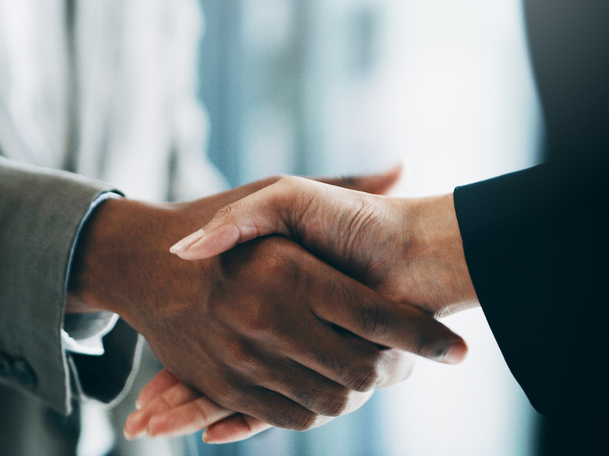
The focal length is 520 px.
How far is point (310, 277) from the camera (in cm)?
21.6
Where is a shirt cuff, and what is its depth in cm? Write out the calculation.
Position in the image: (88, 323)
Edge pixels: (84, 353), (99, 194)
Apparent size = √((99 - 84)² + (353 - 194)²) = 160 px
Actual size ≈ 8.0 cm
Depth = focal length · actual size / apparent size = 520 · 8.0 / 160 = 26.0 cm
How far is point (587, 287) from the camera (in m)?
0.197
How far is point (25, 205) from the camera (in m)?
0.231
